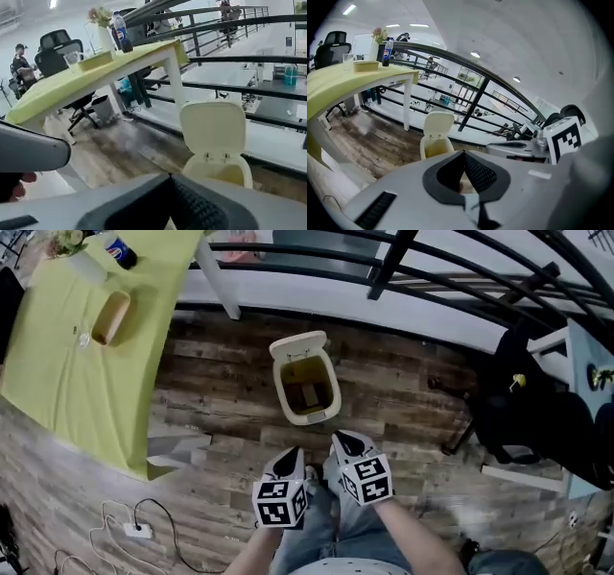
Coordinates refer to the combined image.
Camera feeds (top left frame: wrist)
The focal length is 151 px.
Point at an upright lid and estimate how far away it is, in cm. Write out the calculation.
Pixel: (212, 130)
Opposite edges: (182, 127), (244, 127)
Size in the image = 244 − 182 = 62 px
True size ≈ 17.8 cm
Depth = focal length × true size ÷ size in the image = 151 × 17.8 ÷ 62 = 43.4 cm
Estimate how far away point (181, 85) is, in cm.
88.2
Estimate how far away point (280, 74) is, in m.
5.666
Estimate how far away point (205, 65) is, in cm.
256.5
